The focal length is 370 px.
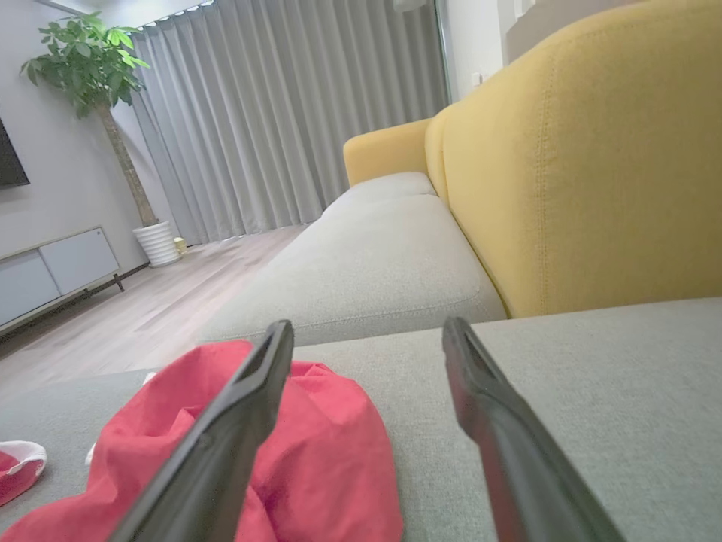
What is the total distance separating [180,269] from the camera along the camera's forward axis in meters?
3.052

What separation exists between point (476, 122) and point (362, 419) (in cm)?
68.5

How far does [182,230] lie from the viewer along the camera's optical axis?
161.06 inches

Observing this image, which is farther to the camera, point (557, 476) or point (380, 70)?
point (380, 70)

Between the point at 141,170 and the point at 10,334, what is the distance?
194.2 centimetres

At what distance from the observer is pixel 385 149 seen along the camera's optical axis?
2757 mm

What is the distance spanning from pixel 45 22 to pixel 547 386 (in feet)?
13.781

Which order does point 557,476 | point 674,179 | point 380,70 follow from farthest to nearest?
1. point 380,70
2. point 674,179
3. point 557,476

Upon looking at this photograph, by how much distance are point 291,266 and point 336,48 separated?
10.522 ft

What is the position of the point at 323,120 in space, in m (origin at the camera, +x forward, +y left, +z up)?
(3.595, 0.350, 1.402)

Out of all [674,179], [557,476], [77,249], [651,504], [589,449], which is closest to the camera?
[557,476]

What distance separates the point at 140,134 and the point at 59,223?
58.37 inches

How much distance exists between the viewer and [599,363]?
294 mm

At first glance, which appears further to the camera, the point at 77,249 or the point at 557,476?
the point at 77,249

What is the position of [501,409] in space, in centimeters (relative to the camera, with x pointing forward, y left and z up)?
(7.5, -2.9, -2.9)

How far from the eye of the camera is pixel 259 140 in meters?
3.707

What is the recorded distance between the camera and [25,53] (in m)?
2.682

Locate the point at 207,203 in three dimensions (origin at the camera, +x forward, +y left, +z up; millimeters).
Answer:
(3964, 1611, 703)

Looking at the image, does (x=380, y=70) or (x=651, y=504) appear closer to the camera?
(x=651, y=504)

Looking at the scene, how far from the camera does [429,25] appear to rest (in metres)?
3.278

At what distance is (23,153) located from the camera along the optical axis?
254.2 centimetres

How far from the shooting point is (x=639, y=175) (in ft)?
1.401

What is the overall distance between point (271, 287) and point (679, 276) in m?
0.663
